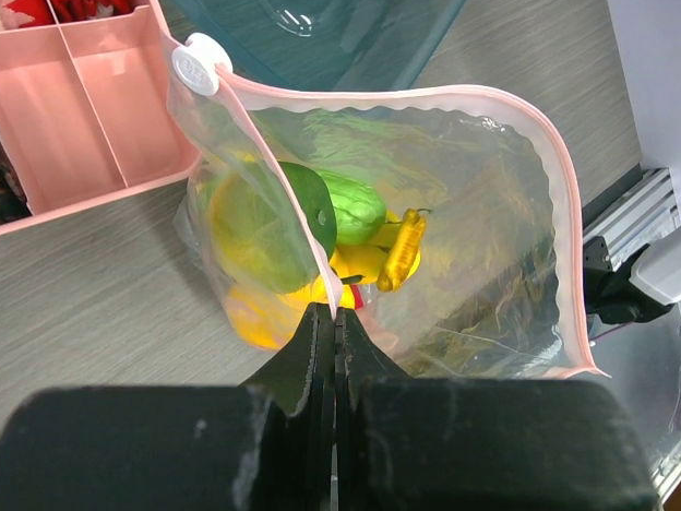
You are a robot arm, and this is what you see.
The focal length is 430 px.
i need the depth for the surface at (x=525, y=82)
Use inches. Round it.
22in.
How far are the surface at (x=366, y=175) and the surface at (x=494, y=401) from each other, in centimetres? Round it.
Around 23cm.
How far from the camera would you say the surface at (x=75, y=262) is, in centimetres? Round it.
Somewhere near 35cm.
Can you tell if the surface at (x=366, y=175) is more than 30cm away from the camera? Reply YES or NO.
NO
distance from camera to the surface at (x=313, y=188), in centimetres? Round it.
About 25cm.
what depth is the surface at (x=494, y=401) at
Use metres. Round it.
Depth: 0.03m.
